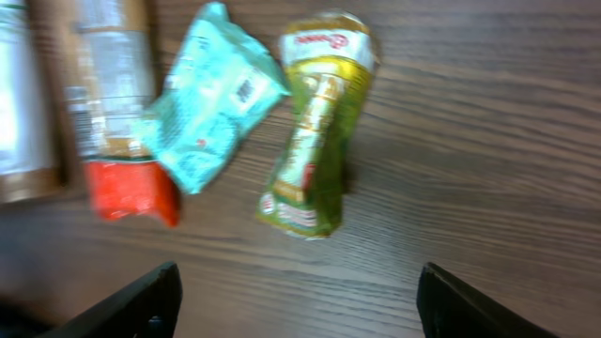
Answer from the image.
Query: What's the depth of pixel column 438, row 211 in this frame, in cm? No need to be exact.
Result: It's roughly 22 centimetres from the lens.
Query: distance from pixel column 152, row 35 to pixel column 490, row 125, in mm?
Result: Just about 259 millimetres.
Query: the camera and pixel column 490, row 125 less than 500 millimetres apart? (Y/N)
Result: Y
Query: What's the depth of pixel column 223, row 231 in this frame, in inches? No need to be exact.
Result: Maybe 11 inches.
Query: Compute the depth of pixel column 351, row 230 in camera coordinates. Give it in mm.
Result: 240 millimetres.
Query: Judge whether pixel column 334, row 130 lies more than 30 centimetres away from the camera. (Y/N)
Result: N
